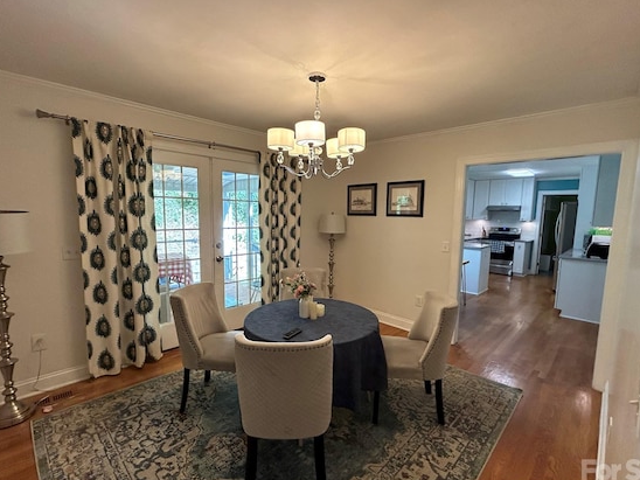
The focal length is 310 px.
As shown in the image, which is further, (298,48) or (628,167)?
(628,167)

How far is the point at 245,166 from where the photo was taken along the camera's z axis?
384 cm

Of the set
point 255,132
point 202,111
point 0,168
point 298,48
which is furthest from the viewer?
point 255,132

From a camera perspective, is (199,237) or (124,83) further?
(199,237)

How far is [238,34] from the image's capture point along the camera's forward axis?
1732mm

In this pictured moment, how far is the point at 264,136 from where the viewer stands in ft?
12.9

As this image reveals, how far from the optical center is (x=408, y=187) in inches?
154

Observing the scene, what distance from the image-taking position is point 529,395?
2540 millimetres

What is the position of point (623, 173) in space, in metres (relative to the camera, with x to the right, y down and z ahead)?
(2.48, -0.54, 2.49)

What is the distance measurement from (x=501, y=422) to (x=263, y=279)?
2.85 metres

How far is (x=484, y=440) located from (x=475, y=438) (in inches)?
1.9

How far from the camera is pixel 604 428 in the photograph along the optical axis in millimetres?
1934

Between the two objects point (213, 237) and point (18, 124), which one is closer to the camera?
point (18, 124)

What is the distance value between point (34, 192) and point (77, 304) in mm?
984

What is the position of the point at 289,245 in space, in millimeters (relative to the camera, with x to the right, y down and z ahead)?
(-411, 81, 4207)

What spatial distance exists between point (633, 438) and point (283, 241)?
143 inches

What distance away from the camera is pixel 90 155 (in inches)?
105

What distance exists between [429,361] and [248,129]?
10.4ft

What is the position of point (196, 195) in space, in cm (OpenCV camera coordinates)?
(-135, -48, 347)

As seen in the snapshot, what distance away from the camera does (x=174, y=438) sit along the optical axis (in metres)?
2.06

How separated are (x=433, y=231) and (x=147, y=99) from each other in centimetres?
322

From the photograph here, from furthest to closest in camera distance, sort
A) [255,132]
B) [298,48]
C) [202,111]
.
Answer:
[255,132], [202,111], [298,48]

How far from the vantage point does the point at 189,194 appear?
11.2ft
